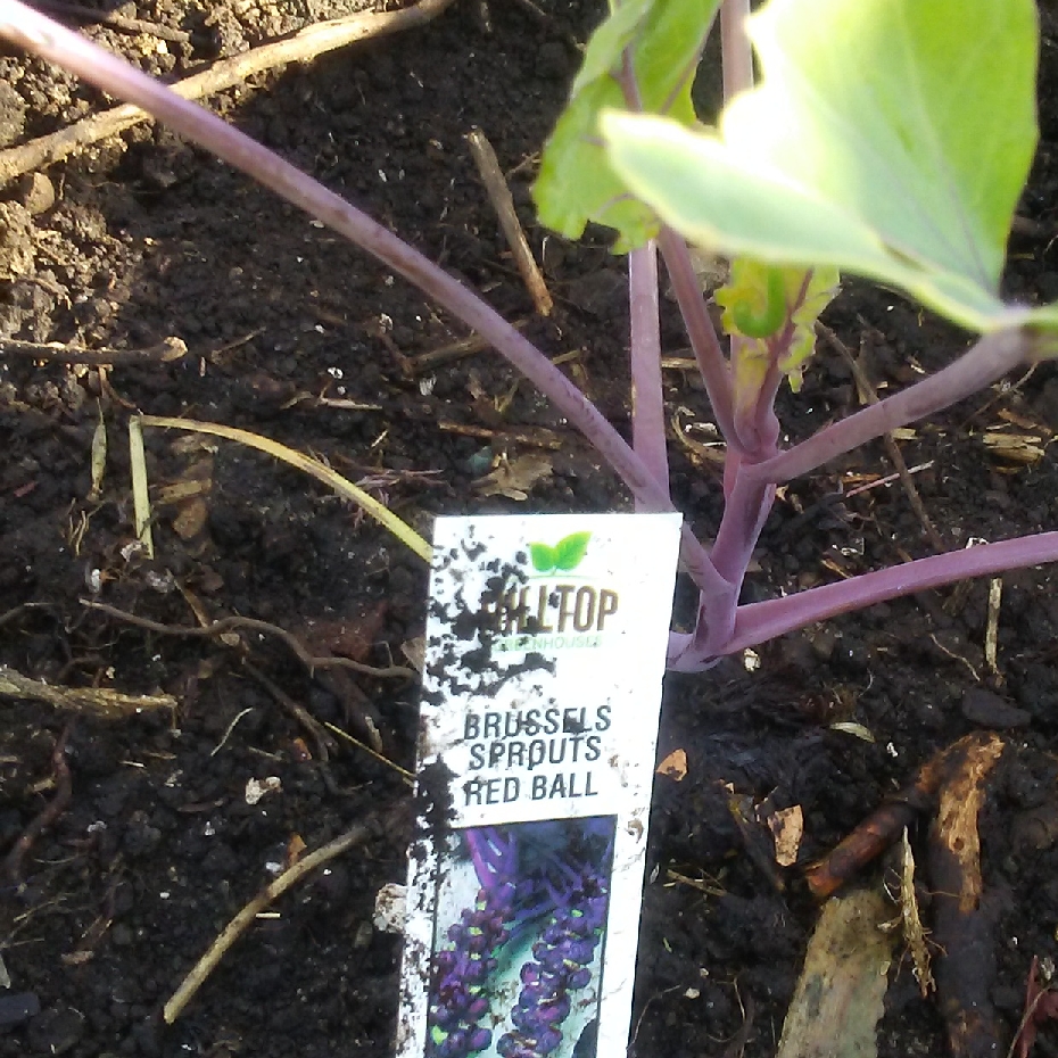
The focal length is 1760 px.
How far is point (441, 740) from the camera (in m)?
0.205
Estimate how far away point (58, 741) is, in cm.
23.6
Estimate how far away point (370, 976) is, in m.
0.232
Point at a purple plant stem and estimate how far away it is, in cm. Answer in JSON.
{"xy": [901, 406], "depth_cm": 17.6}
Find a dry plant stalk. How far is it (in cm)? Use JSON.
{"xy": [915, 919], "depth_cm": 23.7}
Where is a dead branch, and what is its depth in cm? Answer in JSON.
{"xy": [254, 628], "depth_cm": 24.7}
